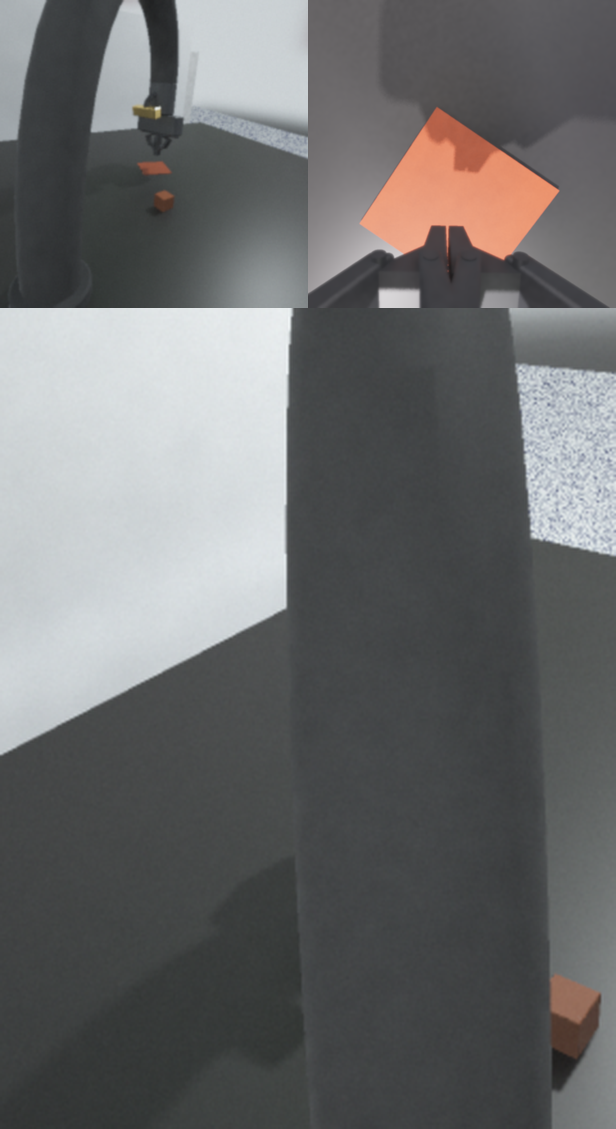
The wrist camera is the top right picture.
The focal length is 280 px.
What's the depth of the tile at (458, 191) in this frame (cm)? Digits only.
14.1
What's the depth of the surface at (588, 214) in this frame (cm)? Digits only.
14.4
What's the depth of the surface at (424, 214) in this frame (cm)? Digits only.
14.2
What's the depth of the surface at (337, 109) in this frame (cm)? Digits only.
13.8
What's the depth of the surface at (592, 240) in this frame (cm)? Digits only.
14.5
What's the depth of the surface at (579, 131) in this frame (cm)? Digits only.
13.9
